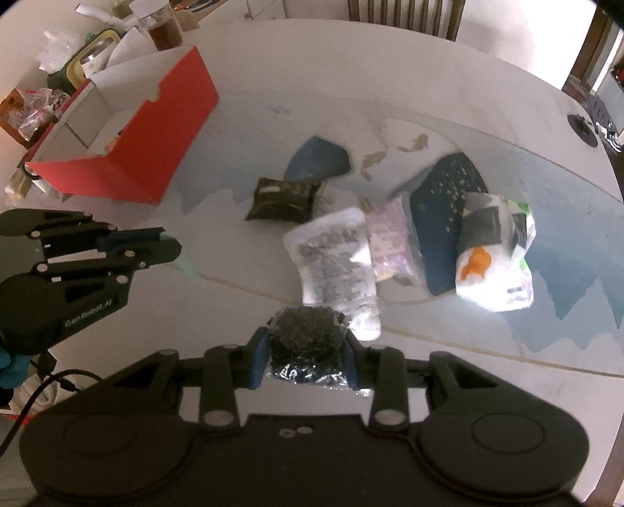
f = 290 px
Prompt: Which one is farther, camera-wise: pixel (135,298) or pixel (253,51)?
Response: Pixel (253,51).

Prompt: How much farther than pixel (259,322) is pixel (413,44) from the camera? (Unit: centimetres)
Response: 14.6 cm.

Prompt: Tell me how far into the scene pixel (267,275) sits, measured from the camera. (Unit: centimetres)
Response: 27.5 cm.

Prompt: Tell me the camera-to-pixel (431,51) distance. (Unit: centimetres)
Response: 39.6 cm.

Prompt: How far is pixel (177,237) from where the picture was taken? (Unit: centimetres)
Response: 30.1 cm.

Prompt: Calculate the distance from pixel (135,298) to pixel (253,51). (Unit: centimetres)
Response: 45.8 cm.

